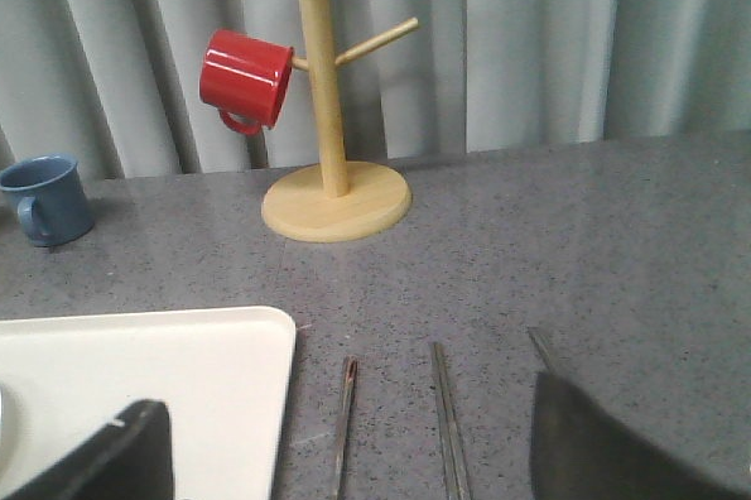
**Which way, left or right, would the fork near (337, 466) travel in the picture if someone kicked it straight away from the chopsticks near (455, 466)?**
left

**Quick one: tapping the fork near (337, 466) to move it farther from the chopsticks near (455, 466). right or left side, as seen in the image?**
right

